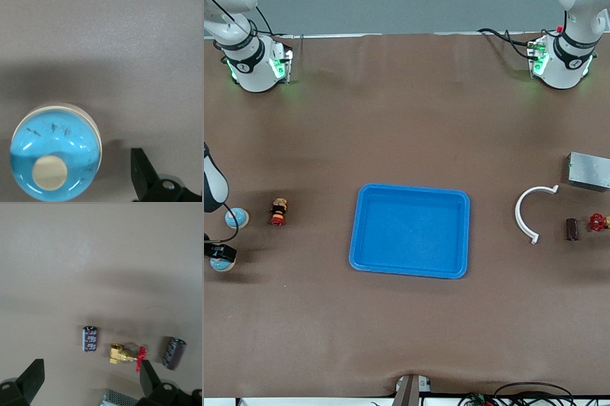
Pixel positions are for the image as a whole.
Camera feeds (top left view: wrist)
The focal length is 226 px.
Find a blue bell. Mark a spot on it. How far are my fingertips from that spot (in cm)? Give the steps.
Where the fingertips would meet: pixel (64, 153), depth: about 16.4 cm
Blue bell: pixel (56, 159), depth: about 12.2 cm
Ahead = object depth - fingertip depth = 12.2 - 16.4 = -4.2 cm
Right of the fingertips: about -0.2 cm
Down from the fingertips: about -1.2 cm
Total distance = sqrt(ahead^2 + right^2 + down^2) = sqrt((-4.2)^2 + (-0.2)^2 + (-1.2)^2) = 4.4 cm
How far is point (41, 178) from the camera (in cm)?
12.2
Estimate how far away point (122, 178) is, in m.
0.163
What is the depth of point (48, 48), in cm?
15.9
